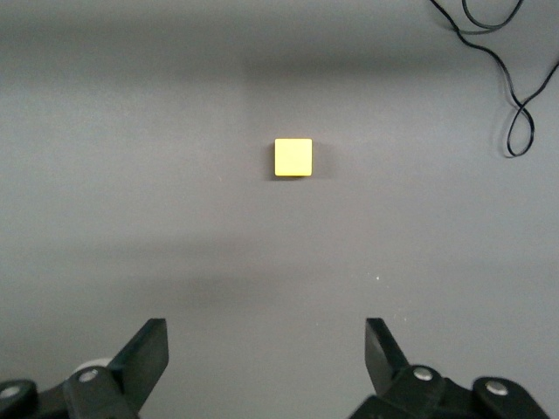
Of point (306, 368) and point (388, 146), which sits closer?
point (388, 146)

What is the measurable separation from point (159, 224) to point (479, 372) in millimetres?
584

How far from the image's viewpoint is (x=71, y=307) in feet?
1.84

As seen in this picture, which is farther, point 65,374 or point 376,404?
point 65,374

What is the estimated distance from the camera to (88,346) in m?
0.57

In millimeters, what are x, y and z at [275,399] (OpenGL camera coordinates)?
(-11, -327, -581)

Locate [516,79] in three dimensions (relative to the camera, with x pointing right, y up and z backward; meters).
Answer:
(0.340, 0.190, -0.485)

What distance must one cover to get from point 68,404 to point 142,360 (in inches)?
1.21

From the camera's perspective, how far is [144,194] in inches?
20.69

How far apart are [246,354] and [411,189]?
0.38 m

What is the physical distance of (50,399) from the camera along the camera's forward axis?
0.10 m

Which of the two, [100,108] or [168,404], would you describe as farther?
[168,404]

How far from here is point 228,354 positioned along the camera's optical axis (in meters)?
0.57

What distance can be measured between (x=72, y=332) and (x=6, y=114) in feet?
1.19

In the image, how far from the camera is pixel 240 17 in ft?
1.57

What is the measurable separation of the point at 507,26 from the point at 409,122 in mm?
186

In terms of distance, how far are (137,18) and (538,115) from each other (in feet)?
1.97

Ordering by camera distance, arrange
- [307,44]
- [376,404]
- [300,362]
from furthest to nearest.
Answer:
[300,362] → [307,44] → [376,404]

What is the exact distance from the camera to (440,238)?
52.6 centimetres

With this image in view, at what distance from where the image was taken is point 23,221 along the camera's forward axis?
53.8cm

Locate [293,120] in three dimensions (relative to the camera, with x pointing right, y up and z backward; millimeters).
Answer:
(17, 135, -502)

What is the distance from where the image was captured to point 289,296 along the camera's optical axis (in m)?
0.55

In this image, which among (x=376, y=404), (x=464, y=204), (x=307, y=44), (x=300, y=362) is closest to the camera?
(x=376, y=404)
